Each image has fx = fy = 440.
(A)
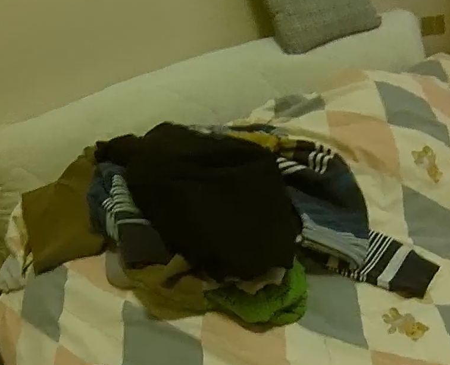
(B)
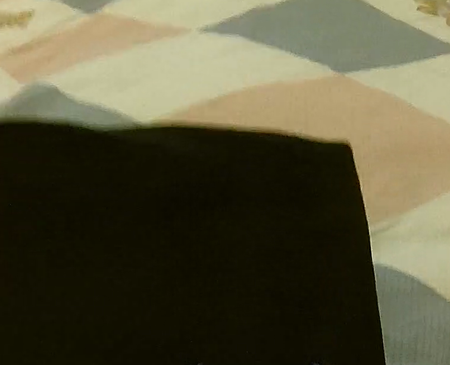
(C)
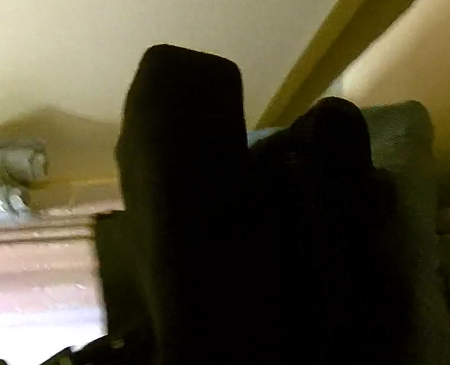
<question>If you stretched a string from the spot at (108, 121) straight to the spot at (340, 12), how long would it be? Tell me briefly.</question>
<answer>roughly 102.8 cm</answer>
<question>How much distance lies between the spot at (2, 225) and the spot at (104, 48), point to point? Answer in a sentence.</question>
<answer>That's roughly 83.3 cm.</answer>
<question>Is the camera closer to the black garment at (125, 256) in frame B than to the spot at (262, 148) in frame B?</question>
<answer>yes</answer>
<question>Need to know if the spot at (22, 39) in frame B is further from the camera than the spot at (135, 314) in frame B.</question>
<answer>yes</answer>
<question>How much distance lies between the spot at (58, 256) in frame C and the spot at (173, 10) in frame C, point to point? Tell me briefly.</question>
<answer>Around 113.7 cm.</answer>
